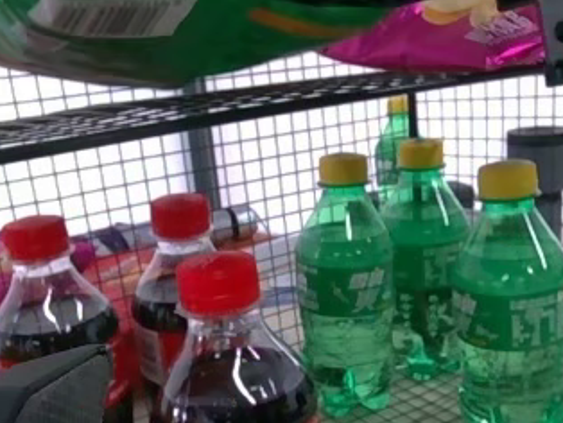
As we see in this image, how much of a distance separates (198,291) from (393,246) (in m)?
0.222

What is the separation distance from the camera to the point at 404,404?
432 mm

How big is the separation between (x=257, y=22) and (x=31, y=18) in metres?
0.063

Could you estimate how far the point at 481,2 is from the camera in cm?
28.8

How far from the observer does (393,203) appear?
466mm

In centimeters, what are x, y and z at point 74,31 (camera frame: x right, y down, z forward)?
(-5.7, -4.9, 19.8)

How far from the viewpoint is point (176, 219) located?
0.359 metres

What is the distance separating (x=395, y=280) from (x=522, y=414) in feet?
0.403

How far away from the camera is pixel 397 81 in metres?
0.329

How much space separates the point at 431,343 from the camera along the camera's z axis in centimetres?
45.6

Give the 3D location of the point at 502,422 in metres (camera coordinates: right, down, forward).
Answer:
(0.118, 0.113, 0.364)

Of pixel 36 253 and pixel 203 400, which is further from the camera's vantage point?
pixel 36 253

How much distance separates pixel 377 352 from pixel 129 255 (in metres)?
0.243

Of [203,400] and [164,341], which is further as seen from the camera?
[164,341]

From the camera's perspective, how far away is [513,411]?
36.1 centimetres

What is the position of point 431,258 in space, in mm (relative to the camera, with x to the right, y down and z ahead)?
(94, 31, 443)

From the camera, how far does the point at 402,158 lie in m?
0.474

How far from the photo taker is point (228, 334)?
10.23 inches

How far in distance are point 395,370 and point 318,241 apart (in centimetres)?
11.3

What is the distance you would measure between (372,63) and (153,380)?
0.632 ft
